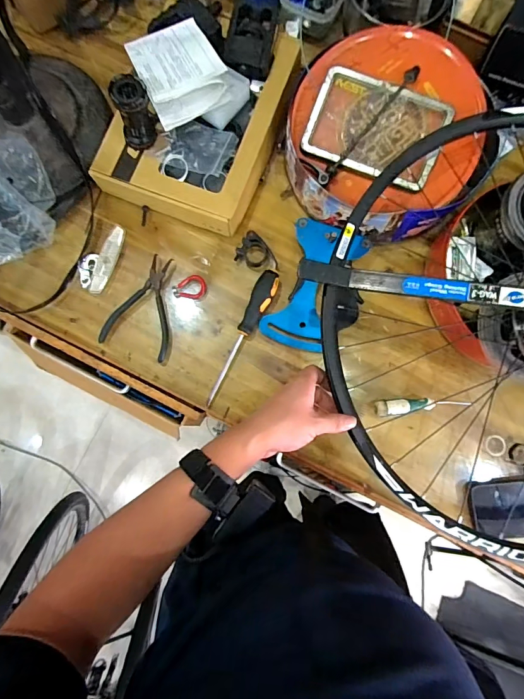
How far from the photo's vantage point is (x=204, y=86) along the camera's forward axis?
0.531 m

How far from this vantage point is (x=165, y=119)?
55.2 centimetres

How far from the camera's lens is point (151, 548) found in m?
0.330

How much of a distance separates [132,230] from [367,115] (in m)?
0.396

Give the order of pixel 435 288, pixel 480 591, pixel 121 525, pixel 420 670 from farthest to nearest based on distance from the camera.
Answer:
pixel 480 591, pixel 435 288, pixel 121 525, pixel 420 670

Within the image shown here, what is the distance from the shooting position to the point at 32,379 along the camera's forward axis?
1.375m

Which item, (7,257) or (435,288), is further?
(7,257)

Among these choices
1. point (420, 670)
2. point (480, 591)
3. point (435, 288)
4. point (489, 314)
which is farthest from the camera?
point (480, 591)

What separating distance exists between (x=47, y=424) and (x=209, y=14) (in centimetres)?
129.9

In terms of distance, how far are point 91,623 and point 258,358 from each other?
390mm

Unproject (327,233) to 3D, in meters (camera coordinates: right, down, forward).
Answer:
(0.102, -0.181, 0.612)

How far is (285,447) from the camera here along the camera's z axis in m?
0.411

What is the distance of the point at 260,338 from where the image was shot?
0.605 meters

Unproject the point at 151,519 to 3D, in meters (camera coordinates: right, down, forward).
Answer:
(-0.097, 0.149, 0.338)

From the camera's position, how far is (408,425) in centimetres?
60.2

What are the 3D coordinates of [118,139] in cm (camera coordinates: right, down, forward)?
(-21.3, -31.2, 57.7)

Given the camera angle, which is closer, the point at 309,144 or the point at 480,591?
the point at 309,144

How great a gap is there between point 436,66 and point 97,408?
1.290 metres

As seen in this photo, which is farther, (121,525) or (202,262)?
(202,262)

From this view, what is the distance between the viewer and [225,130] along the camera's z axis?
0.586 meters

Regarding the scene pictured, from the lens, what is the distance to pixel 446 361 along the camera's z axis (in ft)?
1.994

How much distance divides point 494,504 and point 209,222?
592 mm

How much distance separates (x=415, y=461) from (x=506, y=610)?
3.857 feet
